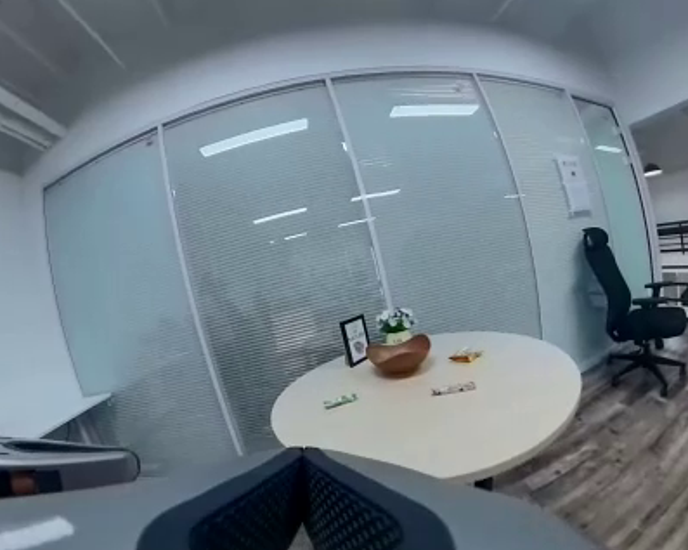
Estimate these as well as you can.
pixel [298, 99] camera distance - 1.501 metres
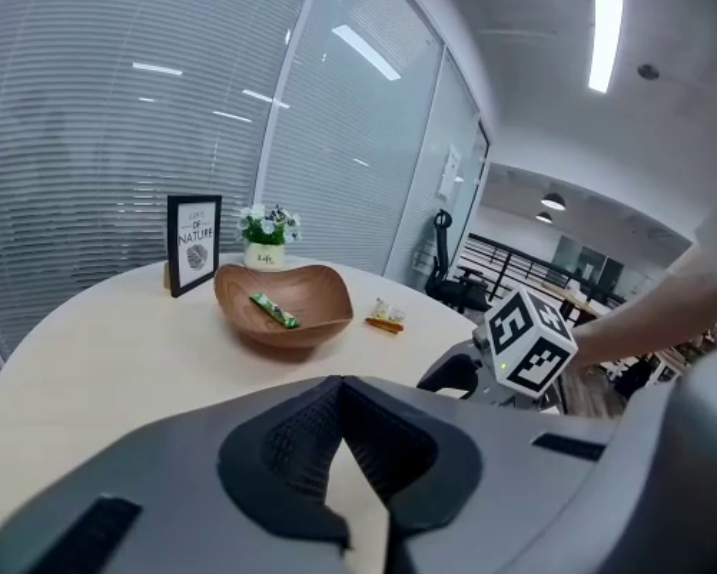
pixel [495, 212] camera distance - 3.442 metres
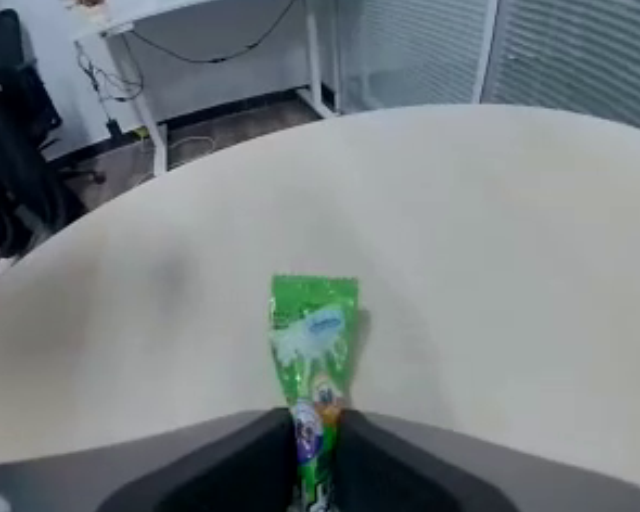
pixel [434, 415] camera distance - 0.110 metres
